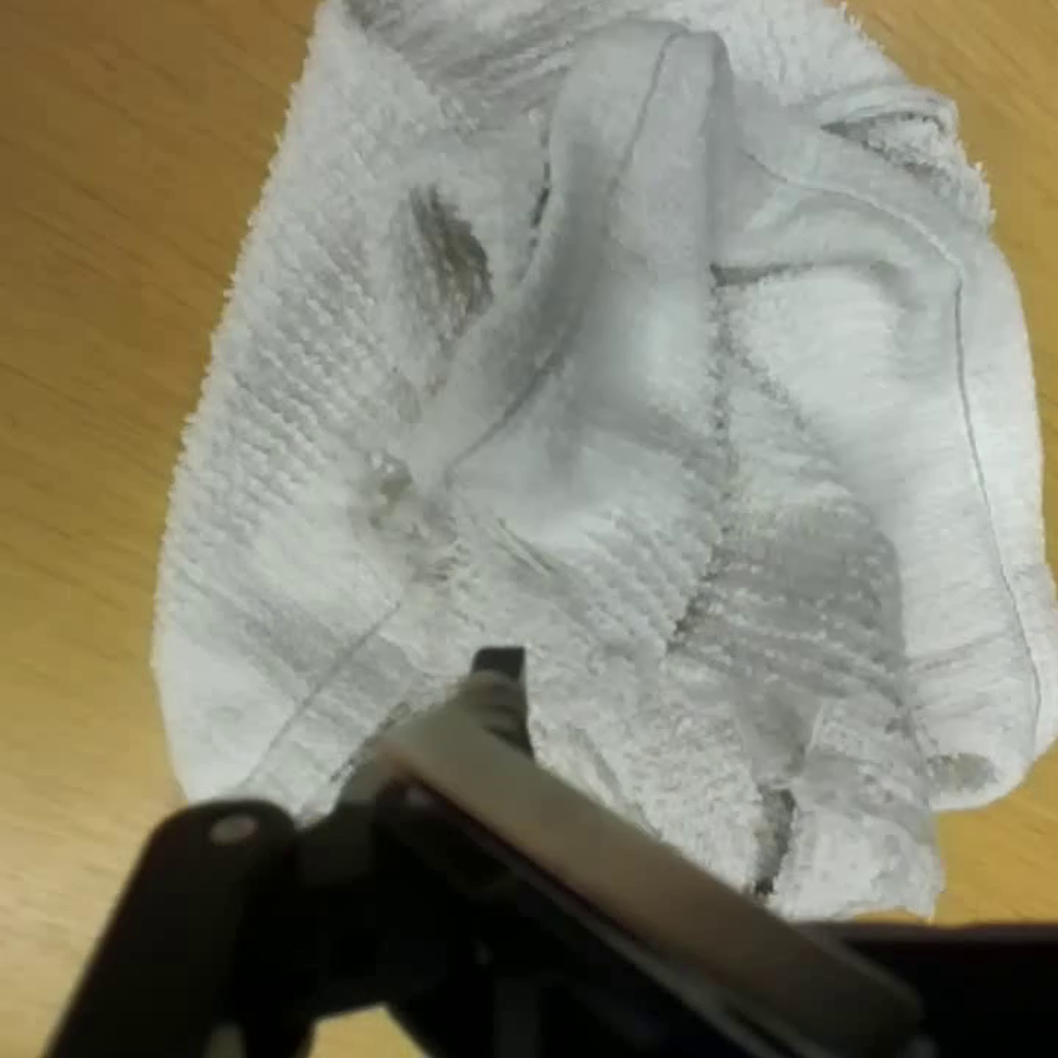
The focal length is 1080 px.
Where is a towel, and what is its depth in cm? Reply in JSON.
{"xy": [614, 423], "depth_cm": 19.7}
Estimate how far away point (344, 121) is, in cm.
21.3
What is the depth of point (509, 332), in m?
0.199
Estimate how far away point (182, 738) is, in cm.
23.8
